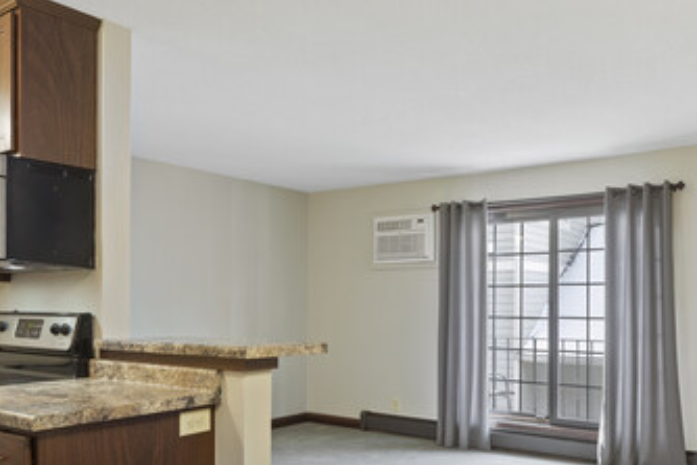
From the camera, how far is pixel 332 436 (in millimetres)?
6169

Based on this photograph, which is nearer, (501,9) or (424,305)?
(501,9)

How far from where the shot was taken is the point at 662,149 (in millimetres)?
5020

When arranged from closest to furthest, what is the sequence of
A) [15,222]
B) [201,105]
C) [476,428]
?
[15,222]
[201,105]
[476,428]

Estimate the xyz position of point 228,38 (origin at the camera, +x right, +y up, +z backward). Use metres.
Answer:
(-0.51, 0.83, -3.23)

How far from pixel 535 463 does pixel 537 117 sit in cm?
260

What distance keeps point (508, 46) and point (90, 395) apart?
7.45ft

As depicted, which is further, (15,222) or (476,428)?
(476,428)

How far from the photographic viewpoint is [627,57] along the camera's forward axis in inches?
130

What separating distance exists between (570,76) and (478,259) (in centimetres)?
251

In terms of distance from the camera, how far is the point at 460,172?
19.8ft

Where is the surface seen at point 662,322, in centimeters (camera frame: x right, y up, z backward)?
(224, -64, -481)

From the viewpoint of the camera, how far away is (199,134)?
194 inches

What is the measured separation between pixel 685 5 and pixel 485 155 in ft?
8.71

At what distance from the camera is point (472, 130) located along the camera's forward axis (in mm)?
4663

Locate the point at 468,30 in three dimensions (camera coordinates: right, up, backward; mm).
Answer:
(515, 843, -3060)

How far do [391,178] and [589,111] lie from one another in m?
2.40

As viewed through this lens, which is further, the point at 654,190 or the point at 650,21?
the point at 654,190

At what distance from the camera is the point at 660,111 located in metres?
4.13

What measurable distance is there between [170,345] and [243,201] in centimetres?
407

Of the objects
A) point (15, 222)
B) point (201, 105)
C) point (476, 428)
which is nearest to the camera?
point (15, 222)

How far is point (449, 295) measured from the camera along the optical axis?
594cm

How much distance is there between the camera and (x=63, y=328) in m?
2.86
